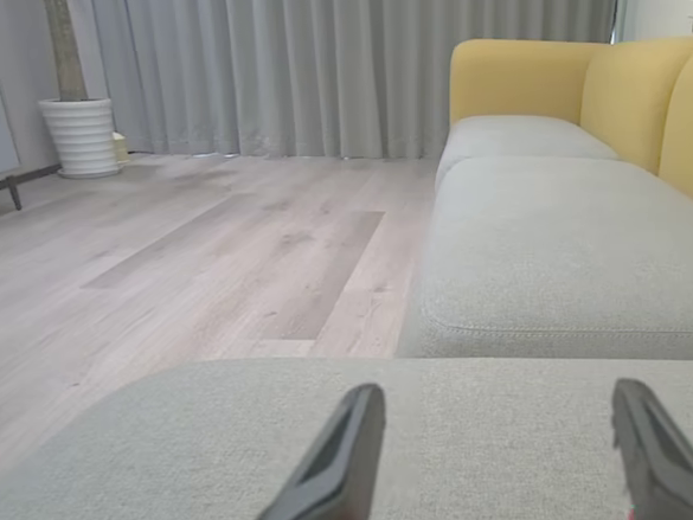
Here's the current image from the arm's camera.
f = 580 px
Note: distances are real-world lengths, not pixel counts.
Between pixel (x=460, y=288) and pixel (x=616, y=106), the distance is 1.62 meters.
Between pixel (x=686, y=104) and pixel (x=257, y=350), the distance is 1.17 meters.
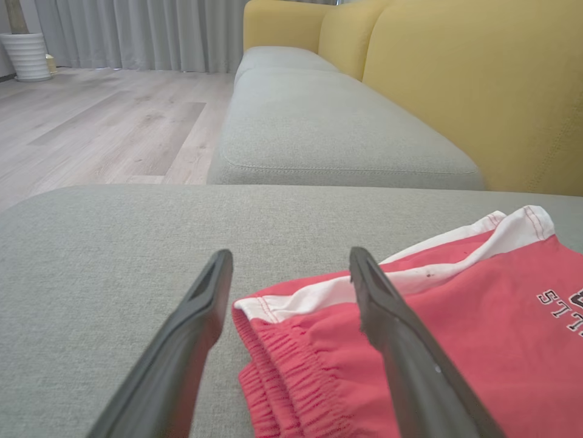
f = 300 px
Between pixel (x=31, y=23) and pixel (x=64, y=395), the distance is 4.07 meters.
Between pixel (x=535, y=108) and pixel (x=357, y=264), the distance is 0.66 meters.
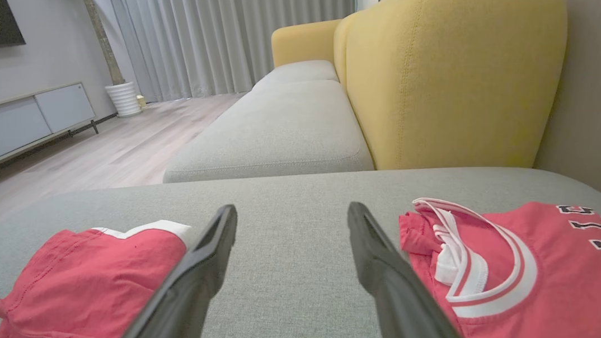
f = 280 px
Between pixel (x=399, y=42) and pixel (x=292, y=54), the distance is 2.46 meters.
Between pixel (x=126, y=103) and pixel (x=112, y=113), the distance is 0.23 meters.
